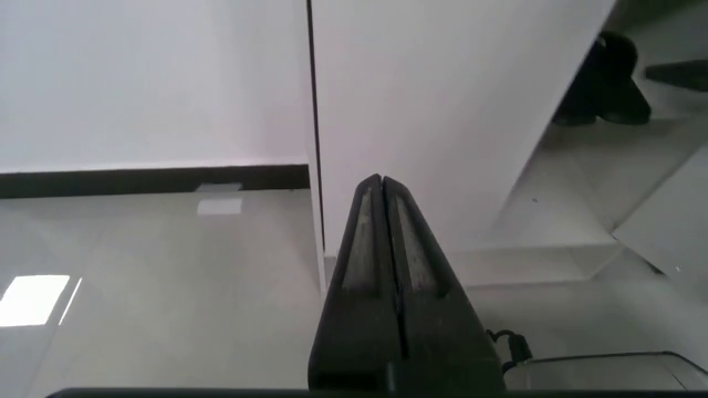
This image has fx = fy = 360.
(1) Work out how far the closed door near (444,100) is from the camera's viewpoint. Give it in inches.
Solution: 12.8 inches
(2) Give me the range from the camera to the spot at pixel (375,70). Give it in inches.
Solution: 11.8 inches
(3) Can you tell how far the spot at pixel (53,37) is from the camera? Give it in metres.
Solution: 0.467 metres
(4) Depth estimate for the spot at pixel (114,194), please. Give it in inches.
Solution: 24.7 inches
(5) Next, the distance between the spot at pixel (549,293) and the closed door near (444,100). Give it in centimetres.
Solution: 38.8 centimetres
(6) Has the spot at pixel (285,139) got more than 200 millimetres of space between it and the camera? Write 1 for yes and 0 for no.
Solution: 1
